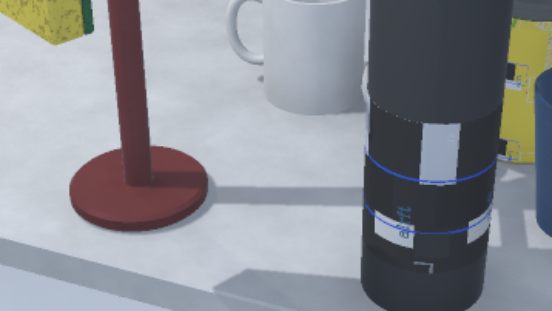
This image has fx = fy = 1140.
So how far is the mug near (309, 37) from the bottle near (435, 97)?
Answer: Looks like 11.9 inches.
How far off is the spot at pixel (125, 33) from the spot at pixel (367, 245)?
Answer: approx 9.0 inches
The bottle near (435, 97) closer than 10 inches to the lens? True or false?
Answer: false
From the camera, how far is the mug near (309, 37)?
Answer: 38.0 inches or so.
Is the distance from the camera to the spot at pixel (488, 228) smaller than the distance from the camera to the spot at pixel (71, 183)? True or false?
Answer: true
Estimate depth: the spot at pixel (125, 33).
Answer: About 32.2 inches.
